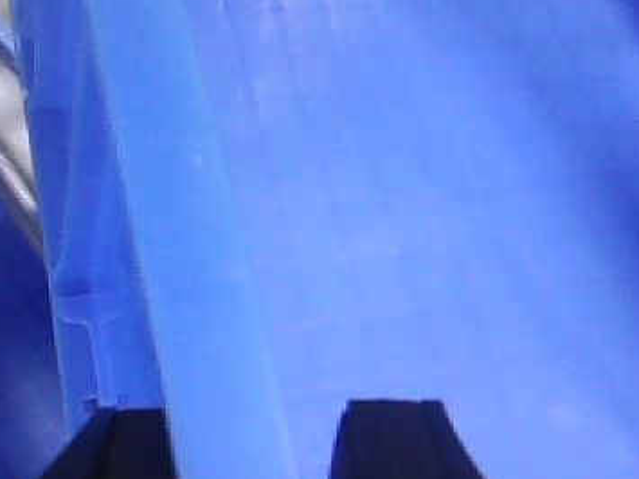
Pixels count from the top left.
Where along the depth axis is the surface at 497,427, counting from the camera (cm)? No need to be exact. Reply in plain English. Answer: The surface at 497,427 sits 29 centimetres from the camera.
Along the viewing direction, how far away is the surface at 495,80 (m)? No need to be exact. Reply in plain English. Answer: Seen from the camera, the surface at 495,80 lies at a depth of 0.36 metres.
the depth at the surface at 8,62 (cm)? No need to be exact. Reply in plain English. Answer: The surface at 8,62 sits 42 centimetres from the camera.
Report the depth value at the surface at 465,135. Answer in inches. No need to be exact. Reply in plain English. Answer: In camera coordinates, the surface at 465,135 has a depth of 13 inches.
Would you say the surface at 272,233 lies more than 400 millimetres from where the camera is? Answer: No
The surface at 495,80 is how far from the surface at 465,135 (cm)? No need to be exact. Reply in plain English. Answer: Measured point to point, the surface at 465,135 and the surface at 495,80 are 3 centimetres apart.
